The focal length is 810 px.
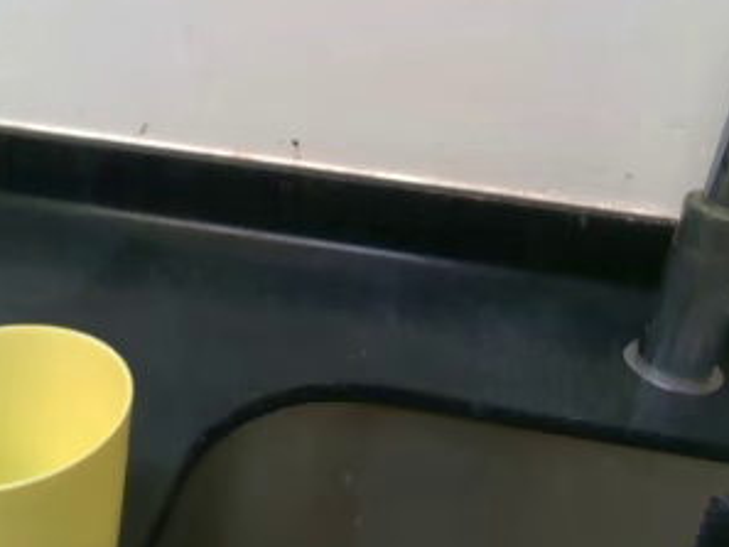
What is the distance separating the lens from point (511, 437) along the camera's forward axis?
393mm

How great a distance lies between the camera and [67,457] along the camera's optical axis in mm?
280

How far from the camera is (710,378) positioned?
0.433 metres

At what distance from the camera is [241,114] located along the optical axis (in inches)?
19.84

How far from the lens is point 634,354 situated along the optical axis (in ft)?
1.460

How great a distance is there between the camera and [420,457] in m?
0.381

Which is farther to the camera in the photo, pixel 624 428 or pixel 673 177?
pixel 673 177

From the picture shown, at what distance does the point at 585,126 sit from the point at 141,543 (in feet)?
1.138

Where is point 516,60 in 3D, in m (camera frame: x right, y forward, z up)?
(0.089, 0.477, 0.126)

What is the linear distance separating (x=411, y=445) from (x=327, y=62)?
0.236m

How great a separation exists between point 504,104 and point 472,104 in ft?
0.062

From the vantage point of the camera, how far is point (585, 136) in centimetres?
49.4

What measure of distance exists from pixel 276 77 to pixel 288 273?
0.122 meters

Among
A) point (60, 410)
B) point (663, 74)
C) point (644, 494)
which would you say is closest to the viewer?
point (60, 410)

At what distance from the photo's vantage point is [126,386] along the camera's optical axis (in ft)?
0.818

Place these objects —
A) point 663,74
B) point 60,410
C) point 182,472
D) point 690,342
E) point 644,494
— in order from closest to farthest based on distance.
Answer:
point 60,410 < point 182,472 < point 644,494 < point 690,342 < point 663,74

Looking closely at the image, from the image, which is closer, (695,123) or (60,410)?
(60,410)

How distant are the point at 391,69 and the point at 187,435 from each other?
0.833 feet

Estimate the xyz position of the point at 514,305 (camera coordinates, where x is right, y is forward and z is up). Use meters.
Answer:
(0.087, 0.480, -0.018)

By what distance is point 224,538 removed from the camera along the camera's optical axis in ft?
1.081

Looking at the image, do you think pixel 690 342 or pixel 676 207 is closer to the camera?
pixel 690 342

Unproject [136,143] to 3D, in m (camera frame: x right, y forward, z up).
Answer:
(-0.149, 0.511, 0.085)

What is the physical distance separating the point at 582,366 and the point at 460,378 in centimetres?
7.0
